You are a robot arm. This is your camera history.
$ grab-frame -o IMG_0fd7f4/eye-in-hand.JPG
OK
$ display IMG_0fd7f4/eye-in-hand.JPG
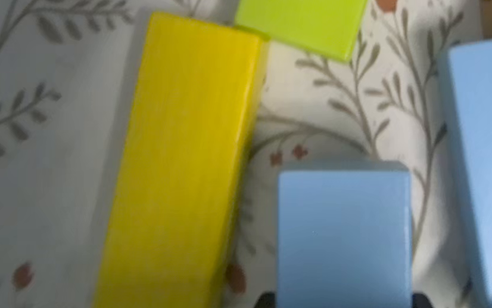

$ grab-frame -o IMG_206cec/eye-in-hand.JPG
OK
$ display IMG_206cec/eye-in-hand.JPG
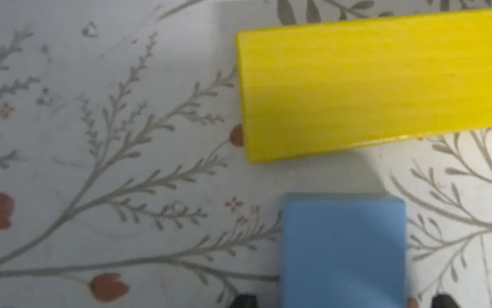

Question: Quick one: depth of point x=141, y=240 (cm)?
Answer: 10.9

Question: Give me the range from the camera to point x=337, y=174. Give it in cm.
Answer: 10.7

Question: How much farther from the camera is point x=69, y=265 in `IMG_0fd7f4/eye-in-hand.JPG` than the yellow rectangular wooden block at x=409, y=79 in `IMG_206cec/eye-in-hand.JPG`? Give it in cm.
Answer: 4.4

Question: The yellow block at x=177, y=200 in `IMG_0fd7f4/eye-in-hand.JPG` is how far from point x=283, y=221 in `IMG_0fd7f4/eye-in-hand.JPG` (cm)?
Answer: 3.7

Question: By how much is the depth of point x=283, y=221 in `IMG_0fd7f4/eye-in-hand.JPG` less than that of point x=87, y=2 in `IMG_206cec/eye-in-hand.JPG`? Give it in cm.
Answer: 2.8

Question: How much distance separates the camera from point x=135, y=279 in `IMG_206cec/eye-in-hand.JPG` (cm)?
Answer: 10.9

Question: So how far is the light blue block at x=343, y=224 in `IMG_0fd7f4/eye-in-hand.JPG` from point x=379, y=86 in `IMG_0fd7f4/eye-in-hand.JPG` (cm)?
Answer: 4.3

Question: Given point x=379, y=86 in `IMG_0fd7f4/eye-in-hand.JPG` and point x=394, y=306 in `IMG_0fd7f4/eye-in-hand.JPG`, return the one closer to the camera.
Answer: point x=394, y=306 in `IMG_0fd7f4/eye-in-hand.JPG`

